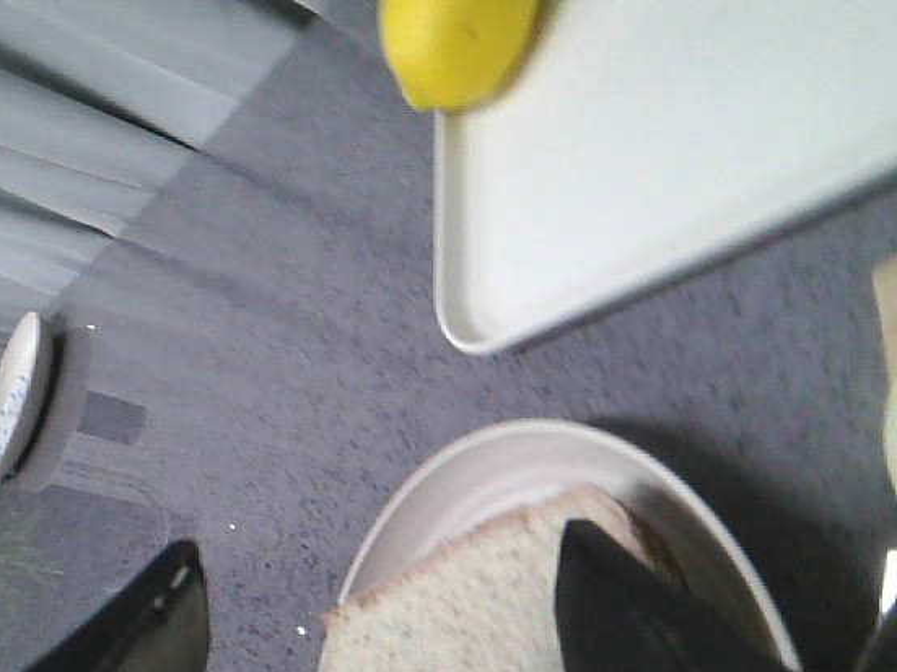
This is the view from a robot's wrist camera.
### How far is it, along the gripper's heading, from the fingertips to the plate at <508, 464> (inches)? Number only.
6

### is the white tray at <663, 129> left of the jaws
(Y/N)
N

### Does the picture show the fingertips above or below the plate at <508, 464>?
below

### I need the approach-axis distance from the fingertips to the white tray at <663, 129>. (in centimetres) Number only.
20

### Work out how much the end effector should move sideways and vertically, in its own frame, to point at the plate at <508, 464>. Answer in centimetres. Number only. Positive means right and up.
(4, -6)

